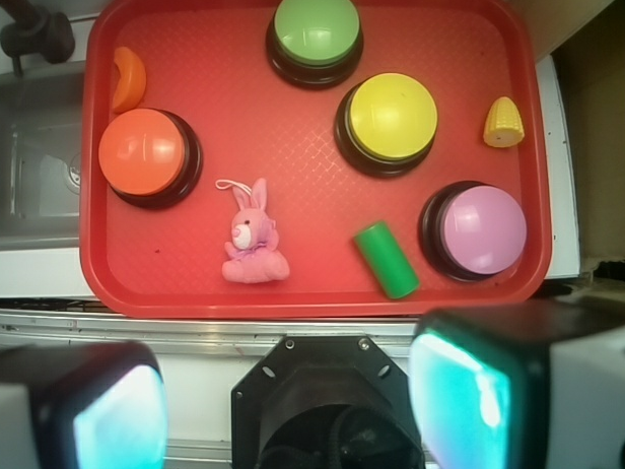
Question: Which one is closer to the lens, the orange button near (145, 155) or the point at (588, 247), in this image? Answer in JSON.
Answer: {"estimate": "orange button near (145, 155)"}

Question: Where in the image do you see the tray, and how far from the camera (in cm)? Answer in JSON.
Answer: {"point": [97, 146], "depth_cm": 27.9}

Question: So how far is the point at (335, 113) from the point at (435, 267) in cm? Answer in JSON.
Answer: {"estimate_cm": 16.4}

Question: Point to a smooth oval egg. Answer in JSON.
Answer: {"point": null}

